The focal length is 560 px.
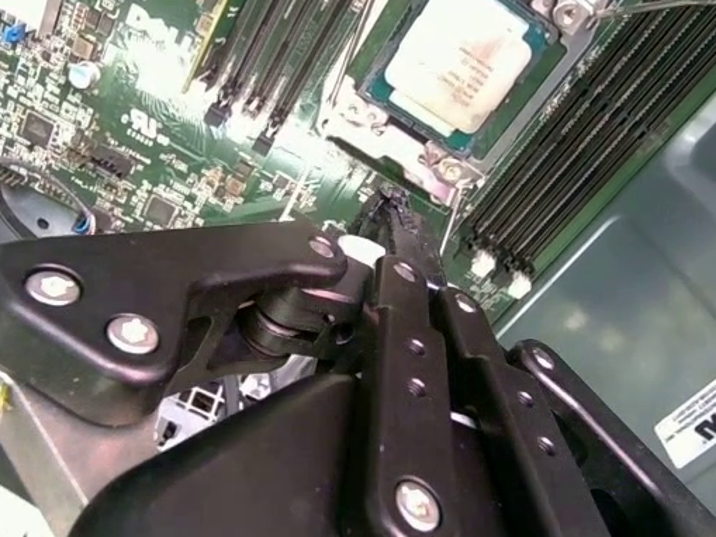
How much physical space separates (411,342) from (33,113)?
208 mm

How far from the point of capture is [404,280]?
0.125 metres

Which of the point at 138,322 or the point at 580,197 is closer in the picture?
the point at 138,322

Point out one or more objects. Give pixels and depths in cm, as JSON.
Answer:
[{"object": "cpu", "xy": [464, 54], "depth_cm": 20.4}, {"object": "thin socket lever", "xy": [698, 2], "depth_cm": 15.5}]

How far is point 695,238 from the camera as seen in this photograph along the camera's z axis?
191 millimetres

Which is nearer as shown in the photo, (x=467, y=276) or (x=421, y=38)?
(x=421, y=38)

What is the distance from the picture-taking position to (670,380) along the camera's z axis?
172 mm

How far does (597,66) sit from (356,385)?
0.178 metres

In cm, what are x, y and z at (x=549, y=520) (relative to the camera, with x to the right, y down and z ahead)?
(2.5, 3.3, 7.2)

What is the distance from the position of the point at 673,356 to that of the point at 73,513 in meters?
0.173

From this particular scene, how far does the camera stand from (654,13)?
0.201 metres

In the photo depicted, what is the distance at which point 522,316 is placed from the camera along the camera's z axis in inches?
10.28

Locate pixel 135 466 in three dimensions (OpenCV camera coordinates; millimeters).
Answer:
(-26, 23, 65)

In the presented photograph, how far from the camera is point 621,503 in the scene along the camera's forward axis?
0.335ft

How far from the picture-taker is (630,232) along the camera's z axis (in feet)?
0.731

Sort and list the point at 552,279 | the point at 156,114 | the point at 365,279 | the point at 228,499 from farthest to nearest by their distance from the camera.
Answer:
1. the point at 552,279
2. the point at 156,114
3. the point at 365,279
4. the point at 228,499

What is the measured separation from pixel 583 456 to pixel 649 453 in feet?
0.042

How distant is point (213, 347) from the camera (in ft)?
0.343
